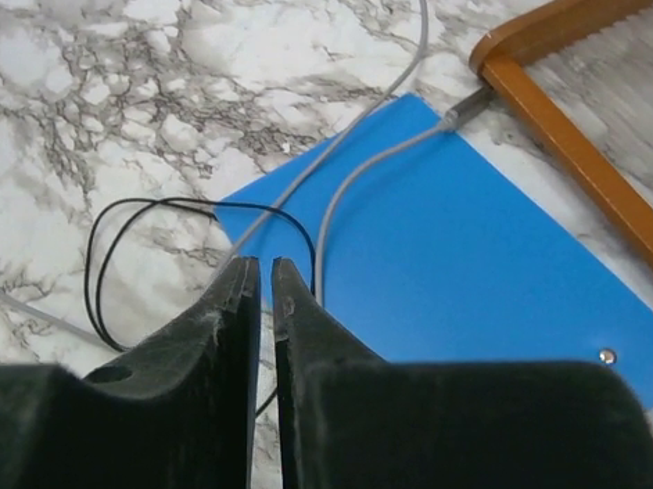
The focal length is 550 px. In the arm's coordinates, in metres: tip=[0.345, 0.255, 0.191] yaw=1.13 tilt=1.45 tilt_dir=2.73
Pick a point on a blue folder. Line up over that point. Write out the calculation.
Blue folder: pixel (448, 266)
Spot straight below the gripper: (330, 408)
Error right in the image ≈ 0.071 m
Error up in the image ≈ 0.068 m
Image right, in the arm's axes = (cos(yaw), sin(yaw)) = (cos(1.13), sin(1.13)) = (0.427, 0.904)
Image up, in the arm's axes = (-sin(yaw), cos(yaw)) = (-0.904, 0.427)
Move = error right × image right + error up × image up = 0.071 × (0.427, 0.904) + 0.068 × (-0.904, 0.427) = (-0.031, 0.093) m
New position = tip + move = (0.345, 0.255) + (-0.031, 0.093) = (0.314, 0.348) m
Distance to move = √((-0.031)² + 0.093²) = 0.098 m
Lined up before the move (within 0.02 m)? 0.098 ≥ 0.02, so no
